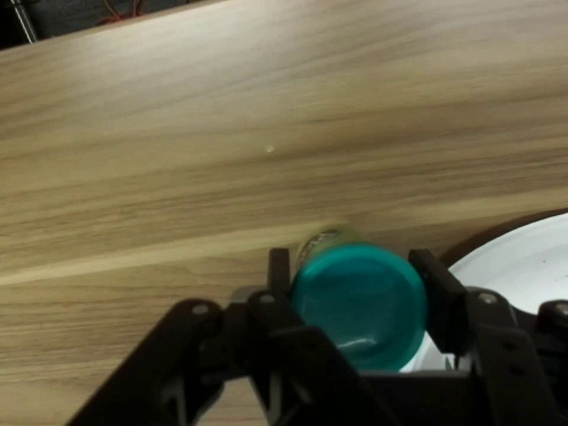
The camera is separated from point <249, 281> by 255 mm.
Of the teal lid at <360, 298> and point <378, 75>, the one farther from the camera is point <378, 75>.
Point <445, 303> and the teal lid at <360, 298> sit about 30 mm from each other.
For point <439, 403> versus point <293, 97>, the deeper object is point <293, 97>.
Between point <445, 303> and point <427, 174>, the one closer to the camera is point <445, 303>.
The direct distance between point <249, 281> and point <439, 403> works out to 175 mm.
